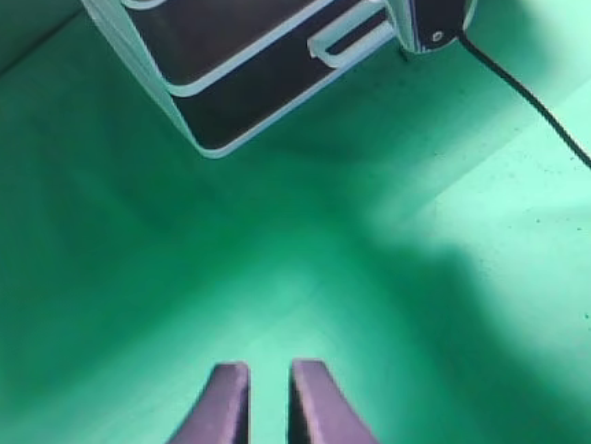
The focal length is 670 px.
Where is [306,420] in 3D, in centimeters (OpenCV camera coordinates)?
(0.2, 2.8, 9.5)

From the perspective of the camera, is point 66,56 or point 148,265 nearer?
point 148,265

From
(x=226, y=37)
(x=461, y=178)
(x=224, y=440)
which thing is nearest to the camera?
(x=224, y=440)

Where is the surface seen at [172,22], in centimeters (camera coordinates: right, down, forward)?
(-8.3, -13.4, 45.5)

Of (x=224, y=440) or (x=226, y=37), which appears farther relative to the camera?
(x=226, y=37)

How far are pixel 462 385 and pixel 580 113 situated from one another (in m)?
0.247

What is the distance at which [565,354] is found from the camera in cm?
48.4

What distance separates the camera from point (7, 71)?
0.674 m

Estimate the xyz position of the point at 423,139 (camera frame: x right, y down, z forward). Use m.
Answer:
(0.107, -0.070, 0.577)

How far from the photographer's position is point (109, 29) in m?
0.624

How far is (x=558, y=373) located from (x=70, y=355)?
0.367 meters

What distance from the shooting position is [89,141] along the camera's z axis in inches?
24.59

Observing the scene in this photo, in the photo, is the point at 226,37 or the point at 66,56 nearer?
the point at 226,37

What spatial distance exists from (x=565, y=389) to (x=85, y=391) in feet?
1.155

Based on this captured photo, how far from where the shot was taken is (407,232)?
542 millimetres

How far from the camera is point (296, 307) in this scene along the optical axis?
1.729 feet

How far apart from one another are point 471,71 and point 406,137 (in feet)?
0.278

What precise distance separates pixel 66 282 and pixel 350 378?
25.2 centimetres

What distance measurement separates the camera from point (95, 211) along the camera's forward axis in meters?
0.590

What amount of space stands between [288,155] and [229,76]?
0.094 m

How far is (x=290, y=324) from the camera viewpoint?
522 millimetres

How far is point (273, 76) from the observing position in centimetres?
56.3

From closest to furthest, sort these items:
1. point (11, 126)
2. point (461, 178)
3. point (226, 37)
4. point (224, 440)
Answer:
1. point (224, 440)
2. point (226, 37)
3. point (461, 178)
4. point (11, 126)
